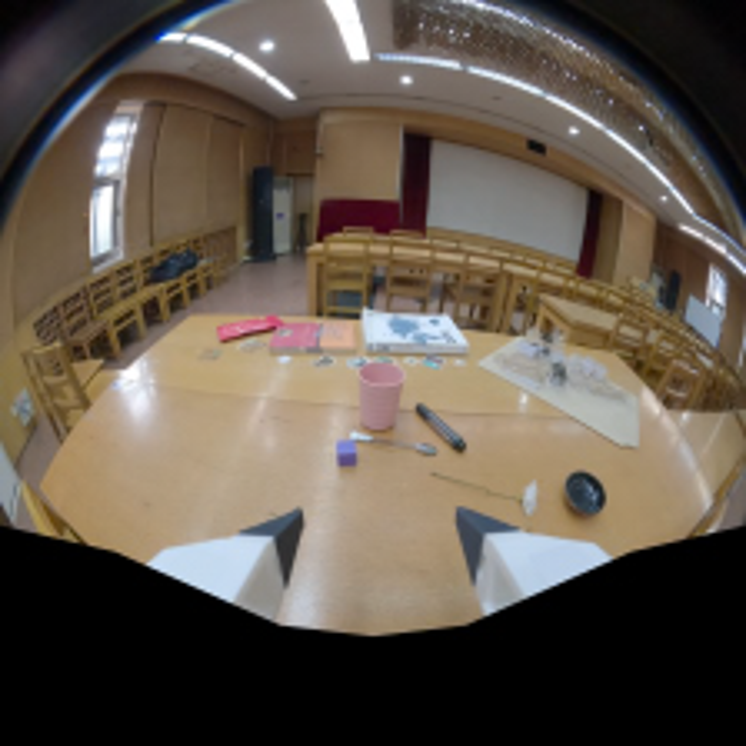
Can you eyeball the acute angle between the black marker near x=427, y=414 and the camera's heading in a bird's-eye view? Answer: 34°
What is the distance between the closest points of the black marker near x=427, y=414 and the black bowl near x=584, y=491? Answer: 7.7 in
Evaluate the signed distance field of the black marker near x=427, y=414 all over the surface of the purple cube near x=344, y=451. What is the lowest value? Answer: 6.0 in
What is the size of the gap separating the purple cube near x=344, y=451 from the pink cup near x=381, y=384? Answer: 2.6 in
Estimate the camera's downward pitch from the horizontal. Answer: 32°
